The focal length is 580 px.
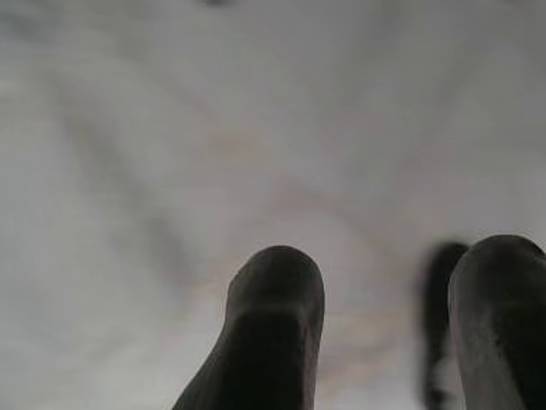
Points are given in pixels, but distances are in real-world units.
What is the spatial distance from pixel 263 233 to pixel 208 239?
58 mm

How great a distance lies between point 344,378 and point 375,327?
6.1cm

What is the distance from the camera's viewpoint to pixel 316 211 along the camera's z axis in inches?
23.15

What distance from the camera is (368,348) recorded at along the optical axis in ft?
1.86

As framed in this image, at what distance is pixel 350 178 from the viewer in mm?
584

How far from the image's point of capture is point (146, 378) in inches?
24.22

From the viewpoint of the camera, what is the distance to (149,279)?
0.62 m

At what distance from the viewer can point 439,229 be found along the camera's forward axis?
56.3 cm

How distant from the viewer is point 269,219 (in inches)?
23.50

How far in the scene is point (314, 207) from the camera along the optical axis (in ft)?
1.93

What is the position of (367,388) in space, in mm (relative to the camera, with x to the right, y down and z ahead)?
(94, 184, 565)

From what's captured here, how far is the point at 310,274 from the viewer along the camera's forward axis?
0.318 ft

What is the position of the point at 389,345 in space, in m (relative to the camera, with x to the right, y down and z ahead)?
(0.117, 0.141, 0.564)

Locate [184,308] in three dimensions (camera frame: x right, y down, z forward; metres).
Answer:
(-0.090, 0.108, 0.609)

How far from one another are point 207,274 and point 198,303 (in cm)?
3.1
